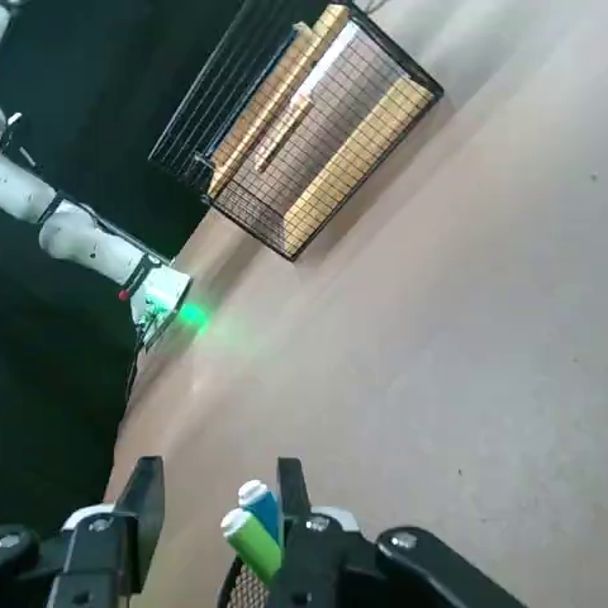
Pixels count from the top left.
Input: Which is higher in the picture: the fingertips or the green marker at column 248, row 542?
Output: the fingertips
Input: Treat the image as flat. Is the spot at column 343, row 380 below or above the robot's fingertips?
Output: above
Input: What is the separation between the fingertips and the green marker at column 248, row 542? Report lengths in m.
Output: 0.021
